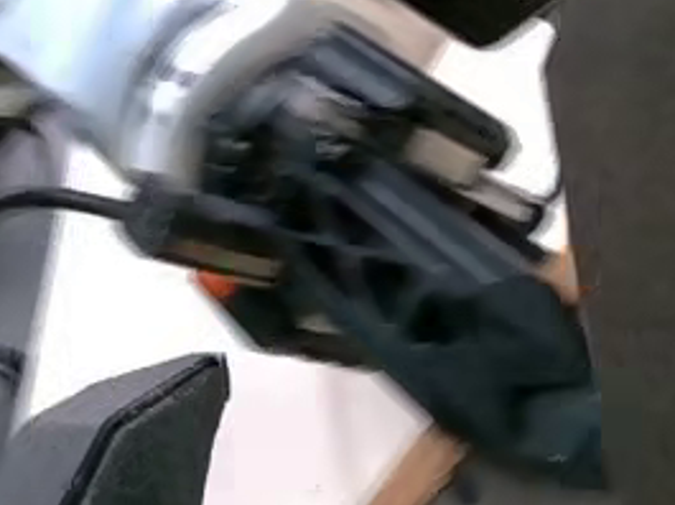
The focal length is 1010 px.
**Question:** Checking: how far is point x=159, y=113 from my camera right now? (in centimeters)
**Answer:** 20.0 cm

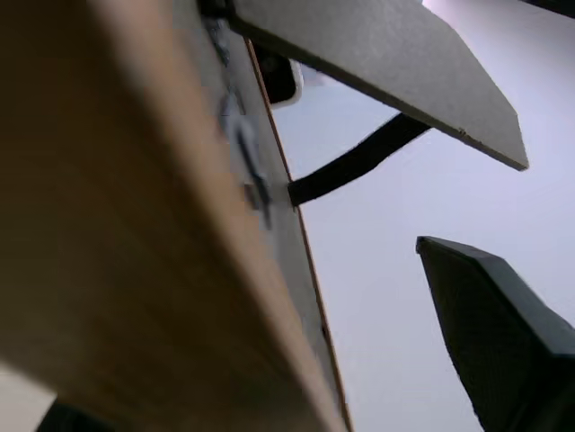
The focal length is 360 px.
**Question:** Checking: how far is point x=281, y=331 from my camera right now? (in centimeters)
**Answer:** 6.0 cm

